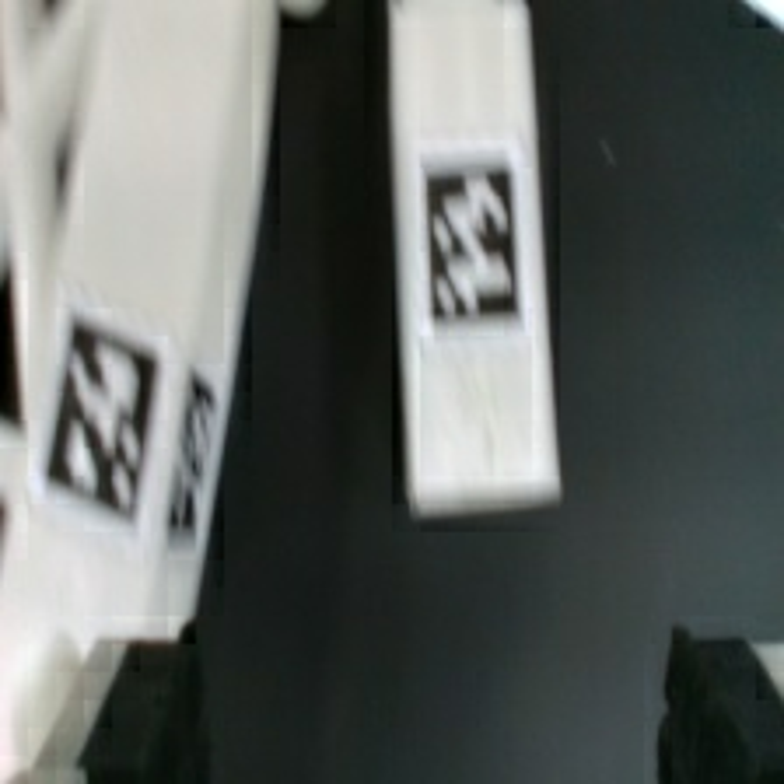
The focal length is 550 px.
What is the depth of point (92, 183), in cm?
11.8
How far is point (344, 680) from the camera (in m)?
0.140
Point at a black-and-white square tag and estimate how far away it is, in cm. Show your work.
Location: (106, 386)
Endpoints: (56, 412), (149, 427)
Size in the image = √((149 - 56)² + (427 - 412)²) = 94 px
Real size ≈ 1.9 cm
Distance = focal length · real size / size in the image = 550 · 1.9 / 94 = 11.1 cm
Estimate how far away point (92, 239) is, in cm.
11.7
